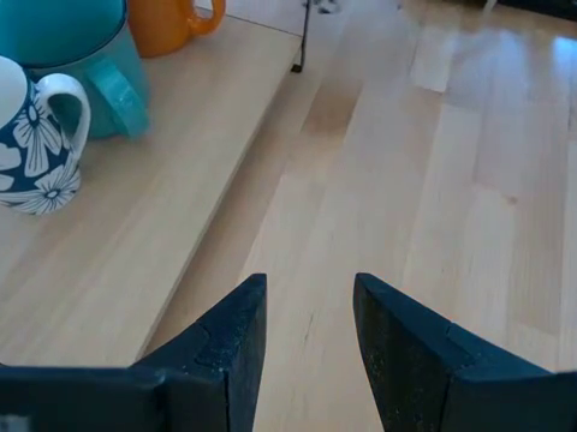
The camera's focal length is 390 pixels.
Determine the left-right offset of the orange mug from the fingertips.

It comes to 11.4 centimetres left.

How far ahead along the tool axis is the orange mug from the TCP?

32.0 centimetres ahead.

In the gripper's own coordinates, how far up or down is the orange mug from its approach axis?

Jog 10.8 centimetres up.

